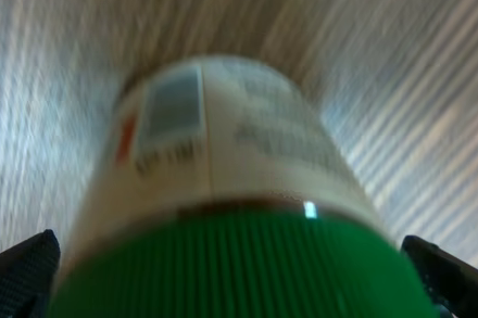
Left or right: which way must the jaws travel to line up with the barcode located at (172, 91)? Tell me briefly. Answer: Left, judging by the image.
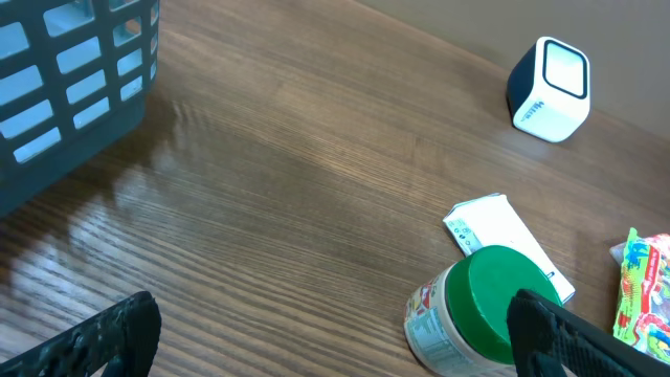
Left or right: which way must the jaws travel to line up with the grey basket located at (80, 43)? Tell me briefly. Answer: Left, judging by the image.
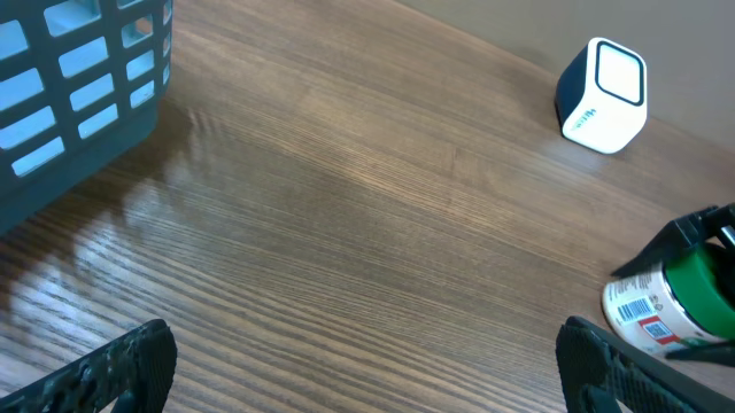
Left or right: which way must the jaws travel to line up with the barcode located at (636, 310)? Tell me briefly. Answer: Right, judging by the image.
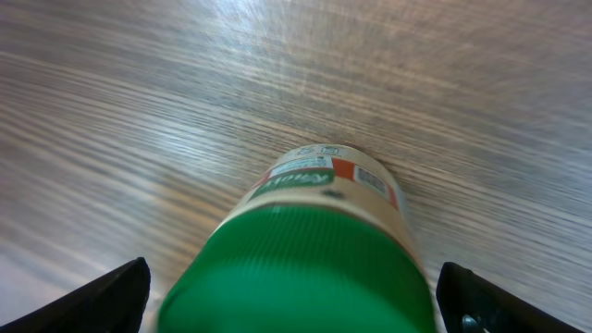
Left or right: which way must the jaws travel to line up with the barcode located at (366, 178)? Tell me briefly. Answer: Right, judging by the image.
